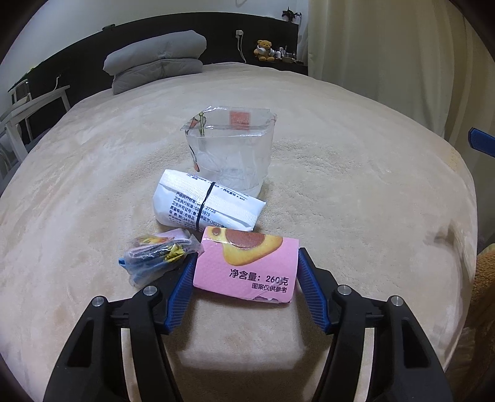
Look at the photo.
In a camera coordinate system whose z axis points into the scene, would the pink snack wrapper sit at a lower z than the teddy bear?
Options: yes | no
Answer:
yes
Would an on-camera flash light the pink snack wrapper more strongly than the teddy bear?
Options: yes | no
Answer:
yes
